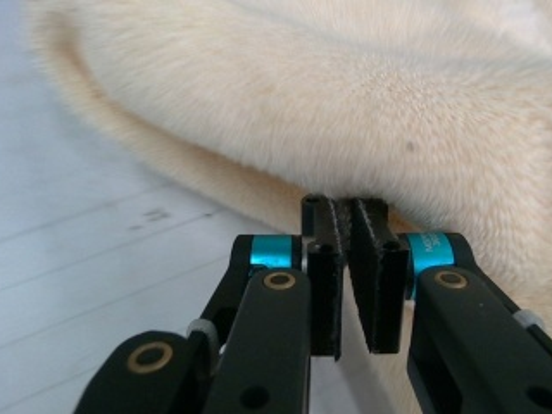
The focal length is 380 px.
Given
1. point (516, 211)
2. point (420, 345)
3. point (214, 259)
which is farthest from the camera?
point (214, 259)

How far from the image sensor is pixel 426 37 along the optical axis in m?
0.20

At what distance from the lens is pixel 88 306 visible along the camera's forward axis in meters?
0.14

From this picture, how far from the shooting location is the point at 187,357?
0.188ft

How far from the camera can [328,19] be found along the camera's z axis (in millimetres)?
201

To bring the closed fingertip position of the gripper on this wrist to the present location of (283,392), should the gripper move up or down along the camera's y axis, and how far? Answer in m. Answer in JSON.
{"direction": "down", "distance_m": 0.017}

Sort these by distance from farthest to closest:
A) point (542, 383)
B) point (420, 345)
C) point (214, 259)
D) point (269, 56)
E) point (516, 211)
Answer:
point (214, 259) > point (269, 56) > point (516, 211) > point (420, 345) > point (542, 383)

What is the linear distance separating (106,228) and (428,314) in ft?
0.41

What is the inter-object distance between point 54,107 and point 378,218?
0.508 feet

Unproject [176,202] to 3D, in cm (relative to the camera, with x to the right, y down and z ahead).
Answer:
(-3.9, -0.2, 15.3)

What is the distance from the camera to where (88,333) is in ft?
0.43

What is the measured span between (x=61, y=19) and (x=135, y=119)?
0.04 m

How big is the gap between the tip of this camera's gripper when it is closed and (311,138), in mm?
27

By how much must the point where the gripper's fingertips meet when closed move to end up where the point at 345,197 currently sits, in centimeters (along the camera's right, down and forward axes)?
(0.5, -0.9, 0.2)

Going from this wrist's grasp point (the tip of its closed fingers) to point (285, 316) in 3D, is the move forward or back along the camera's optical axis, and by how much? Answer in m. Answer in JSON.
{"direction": "back", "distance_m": 0.049}

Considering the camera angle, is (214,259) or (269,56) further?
(214,259)

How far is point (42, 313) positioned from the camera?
13.4cm

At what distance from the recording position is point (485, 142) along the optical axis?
100 mm

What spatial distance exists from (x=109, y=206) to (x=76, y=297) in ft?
0.12

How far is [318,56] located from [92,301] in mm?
116

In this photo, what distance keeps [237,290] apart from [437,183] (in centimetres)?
5.8

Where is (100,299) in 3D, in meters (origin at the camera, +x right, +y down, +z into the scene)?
(-0.062, 0.033, 0.137)

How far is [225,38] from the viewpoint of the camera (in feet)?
0.41

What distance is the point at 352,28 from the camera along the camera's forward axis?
0.652 ft

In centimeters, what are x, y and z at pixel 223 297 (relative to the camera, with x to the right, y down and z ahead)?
(-1.0, 1.8, 7.6)

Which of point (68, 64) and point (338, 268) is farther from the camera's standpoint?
point (68, 64)

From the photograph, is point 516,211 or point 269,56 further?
point 269,56
